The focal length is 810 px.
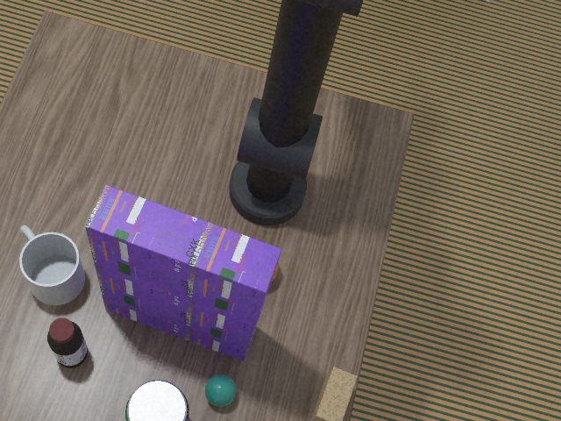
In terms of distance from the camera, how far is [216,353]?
1.150 metres

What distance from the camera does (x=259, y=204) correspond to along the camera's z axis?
121.5 cm

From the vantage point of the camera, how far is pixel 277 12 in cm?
226.0

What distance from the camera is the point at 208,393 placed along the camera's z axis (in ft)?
3.587

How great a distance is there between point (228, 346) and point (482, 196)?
1171 millimetres

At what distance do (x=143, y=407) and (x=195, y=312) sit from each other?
0.429ft

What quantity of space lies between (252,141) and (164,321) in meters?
0.273

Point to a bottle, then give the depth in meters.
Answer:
(67, 343), 1.032 meters

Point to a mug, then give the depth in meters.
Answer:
[52,267], 1.169 meters

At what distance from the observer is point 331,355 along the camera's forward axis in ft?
3.837

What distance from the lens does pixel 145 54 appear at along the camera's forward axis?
4.401 ft

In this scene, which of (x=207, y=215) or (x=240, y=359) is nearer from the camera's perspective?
(x=240, y=359)

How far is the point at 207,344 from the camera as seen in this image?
44.65 inches

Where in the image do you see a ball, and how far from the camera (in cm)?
(220, 390), 108.7 cm

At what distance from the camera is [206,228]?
0.898 metres

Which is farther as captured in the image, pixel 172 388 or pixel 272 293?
pixel 272 293

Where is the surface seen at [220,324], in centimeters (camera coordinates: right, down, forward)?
(-7.6, 14.5, 103.3)

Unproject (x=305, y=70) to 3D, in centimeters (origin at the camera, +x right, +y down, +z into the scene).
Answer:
(2.8, -16.0, 92.9)

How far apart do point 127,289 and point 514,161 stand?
140.1 cm

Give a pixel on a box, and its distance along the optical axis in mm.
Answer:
(180,272), 909 mm
